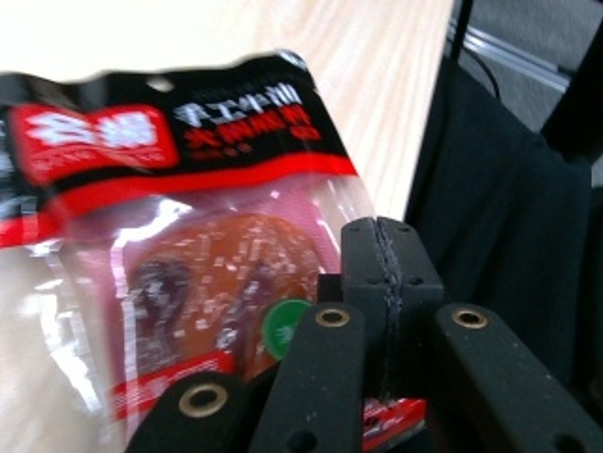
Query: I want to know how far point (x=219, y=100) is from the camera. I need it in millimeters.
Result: 148
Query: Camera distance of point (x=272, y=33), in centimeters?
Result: 18.4
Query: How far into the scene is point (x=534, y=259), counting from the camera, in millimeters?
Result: 210
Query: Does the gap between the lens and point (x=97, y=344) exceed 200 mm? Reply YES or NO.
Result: NO.
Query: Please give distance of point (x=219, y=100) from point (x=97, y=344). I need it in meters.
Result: 0.088
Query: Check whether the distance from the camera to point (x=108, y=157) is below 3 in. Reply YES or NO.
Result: NO.
